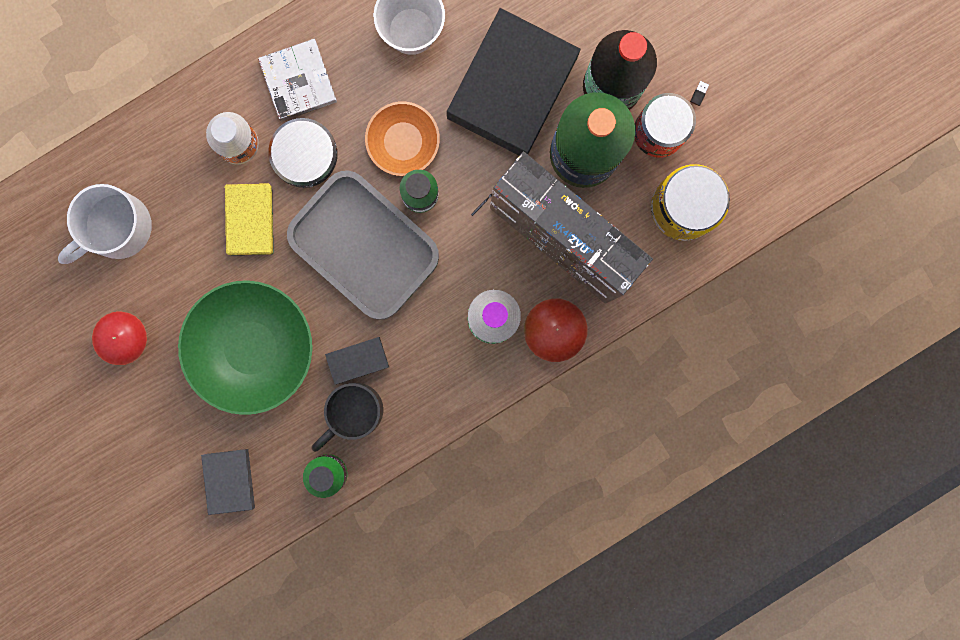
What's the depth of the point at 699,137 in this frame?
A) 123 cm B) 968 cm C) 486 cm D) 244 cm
D
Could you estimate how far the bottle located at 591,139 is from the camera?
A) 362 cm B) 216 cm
B
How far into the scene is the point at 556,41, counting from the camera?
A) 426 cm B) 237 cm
B
